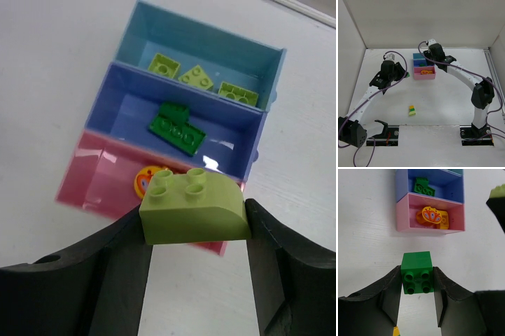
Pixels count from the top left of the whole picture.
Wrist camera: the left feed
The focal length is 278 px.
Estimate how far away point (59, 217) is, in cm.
32.2
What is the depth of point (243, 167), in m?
0.29
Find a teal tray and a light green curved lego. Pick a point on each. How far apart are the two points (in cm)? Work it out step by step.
Teal tray: pixel (202, 38), depth ≈ 31.6 cm
Light green curved lego: pixel (193, 206), depth ≈ 11.5 cm
Gap in the image plane ≈ 16.6 cm
Depth gap = 31.6 − 11.5 = 20.1 cm
Distance = √(gap in the image plane² + depth gap²) = √(16.6² + 20.1²) = 26.1 cm
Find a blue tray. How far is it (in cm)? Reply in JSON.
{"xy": [128, 112], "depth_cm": 34.0}
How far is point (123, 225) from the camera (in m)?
0.11
